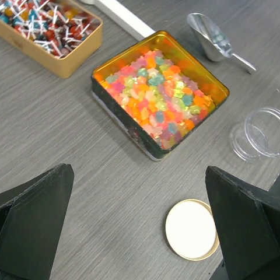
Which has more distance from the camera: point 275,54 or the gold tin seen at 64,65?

Point 275,54.

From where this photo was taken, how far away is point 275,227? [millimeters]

Roughly 71 millimeters.

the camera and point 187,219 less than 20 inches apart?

Yes.

